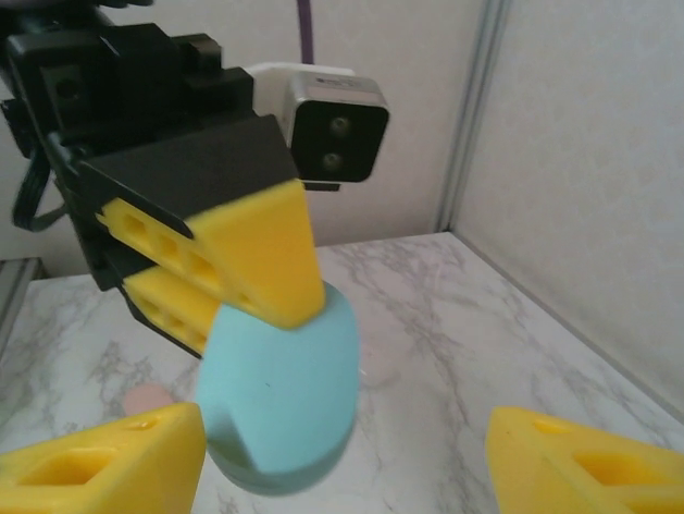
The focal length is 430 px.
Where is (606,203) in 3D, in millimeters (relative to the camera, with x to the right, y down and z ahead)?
(357, -73, 567)

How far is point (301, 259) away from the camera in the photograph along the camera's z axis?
0.371ft

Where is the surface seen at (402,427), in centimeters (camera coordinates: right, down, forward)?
(6.4, 17.8, 44.4)

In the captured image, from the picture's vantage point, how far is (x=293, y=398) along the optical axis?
0.103m

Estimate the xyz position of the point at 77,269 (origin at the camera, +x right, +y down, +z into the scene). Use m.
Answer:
(-0.426, 0.020, 0.684)

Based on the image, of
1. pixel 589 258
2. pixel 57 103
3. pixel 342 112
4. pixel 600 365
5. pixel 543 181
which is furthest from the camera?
pixel 543 181

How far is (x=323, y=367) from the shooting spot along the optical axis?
10.8 centimetres

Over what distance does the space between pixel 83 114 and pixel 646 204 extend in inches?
23.56

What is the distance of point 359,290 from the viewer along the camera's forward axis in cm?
64.9

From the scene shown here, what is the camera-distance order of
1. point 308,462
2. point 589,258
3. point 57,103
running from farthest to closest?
point 589,258 > point 57,103 > point 308,462

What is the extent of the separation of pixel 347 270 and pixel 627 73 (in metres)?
0.462

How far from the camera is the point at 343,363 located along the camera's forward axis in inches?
4.36

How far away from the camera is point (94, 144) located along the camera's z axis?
0.125 m

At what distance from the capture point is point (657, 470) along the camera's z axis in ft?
0.208

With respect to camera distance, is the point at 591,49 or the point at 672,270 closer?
the point at 672,270

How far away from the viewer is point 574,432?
7.5 cm

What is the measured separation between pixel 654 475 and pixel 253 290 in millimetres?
86

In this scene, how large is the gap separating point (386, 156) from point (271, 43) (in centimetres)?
28.2

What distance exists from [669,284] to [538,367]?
18.2cm

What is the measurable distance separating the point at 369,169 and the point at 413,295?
47.3cm

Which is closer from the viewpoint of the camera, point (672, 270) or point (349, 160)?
point (349, 160)

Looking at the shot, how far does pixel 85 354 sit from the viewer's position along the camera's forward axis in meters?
0.494

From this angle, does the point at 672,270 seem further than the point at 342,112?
Yes
